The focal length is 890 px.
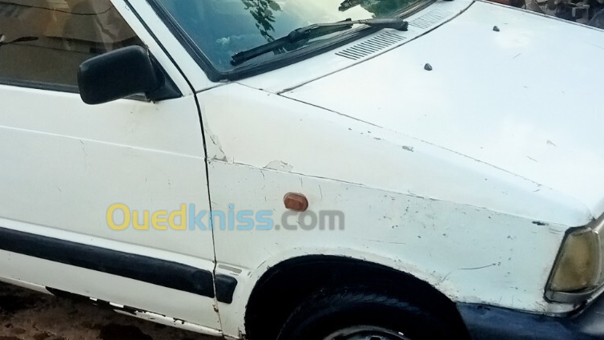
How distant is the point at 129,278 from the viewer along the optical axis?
3028 millimetres

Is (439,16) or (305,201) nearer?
(305,201)

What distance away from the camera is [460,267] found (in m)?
2.41

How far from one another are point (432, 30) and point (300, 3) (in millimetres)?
498

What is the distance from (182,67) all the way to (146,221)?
0.54 metres

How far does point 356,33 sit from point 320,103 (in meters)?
0.59

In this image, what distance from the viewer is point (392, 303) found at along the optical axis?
2546 mm

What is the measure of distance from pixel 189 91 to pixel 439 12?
1251 millimetres

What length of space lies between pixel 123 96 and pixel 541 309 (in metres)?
1.32

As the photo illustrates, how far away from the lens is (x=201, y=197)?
108 inches

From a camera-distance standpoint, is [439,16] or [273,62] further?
[439,16]

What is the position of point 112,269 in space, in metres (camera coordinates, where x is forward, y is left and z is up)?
(3.04, 0.66, -0.34)

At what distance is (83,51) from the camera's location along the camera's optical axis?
9.77 feet

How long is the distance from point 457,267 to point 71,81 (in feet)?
4.69

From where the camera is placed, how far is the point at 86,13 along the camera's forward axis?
298 cm

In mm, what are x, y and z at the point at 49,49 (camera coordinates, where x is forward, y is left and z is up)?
(3052, 880, 420)

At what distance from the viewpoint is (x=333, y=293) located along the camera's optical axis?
2.68 m

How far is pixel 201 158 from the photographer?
2.71 m

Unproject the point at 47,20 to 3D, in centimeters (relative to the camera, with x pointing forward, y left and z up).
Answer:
(308, 89, 52)

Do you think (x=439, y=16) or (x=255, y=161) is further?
(x=439, y=16)

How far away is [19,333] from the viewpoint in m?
3.85
